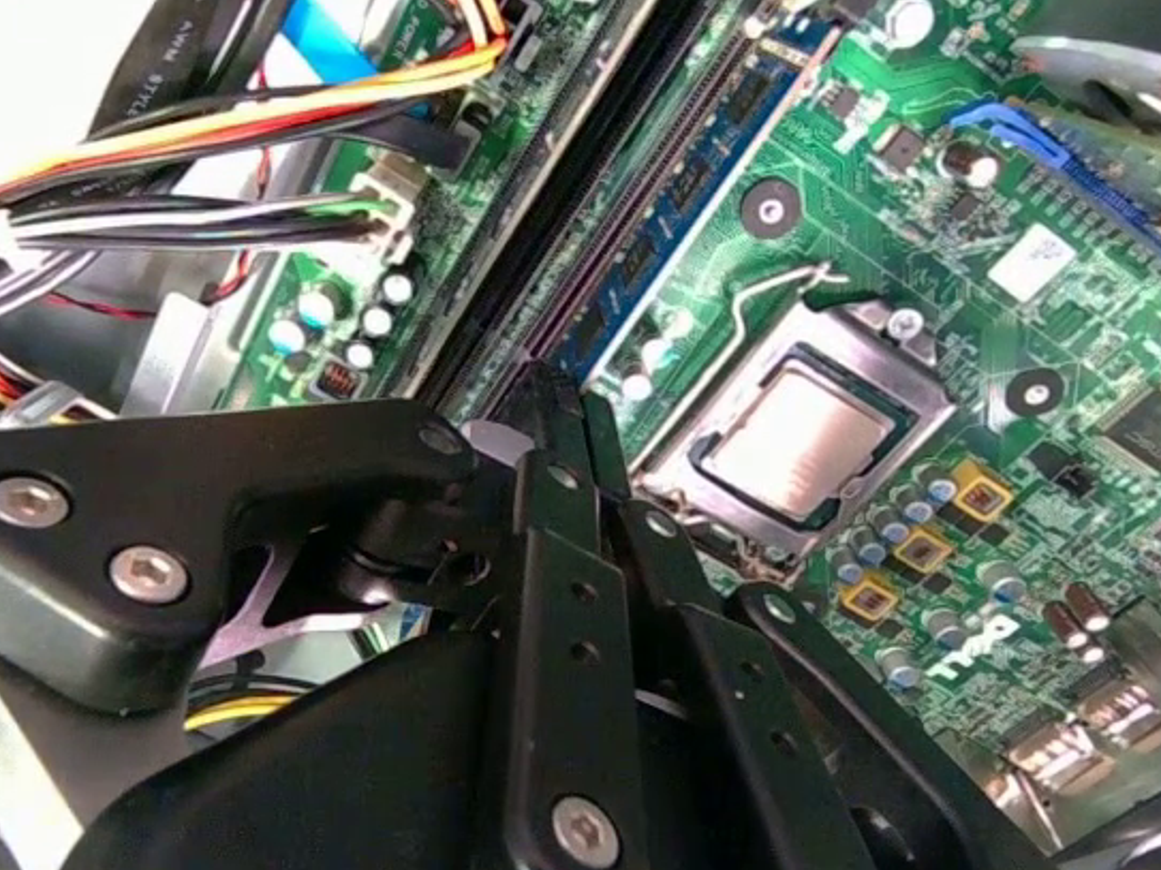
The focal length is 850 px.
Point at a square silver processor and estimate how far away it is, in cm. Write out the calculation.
Pixel: (807, 439)
Edges: (753, 497), (846, 394)
Apparent size = sqrt((846 - 753)^2 + (497 - 394)^2) = 139 px
True size: about 3.2 cm
Depth = focal length * true size / apparent size = 850 * 3.2 / 139 = 19.6 cm
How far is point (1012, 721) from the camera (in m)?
0.239
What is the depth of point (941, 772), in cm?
10.1
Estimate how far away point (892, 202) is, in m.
0.167
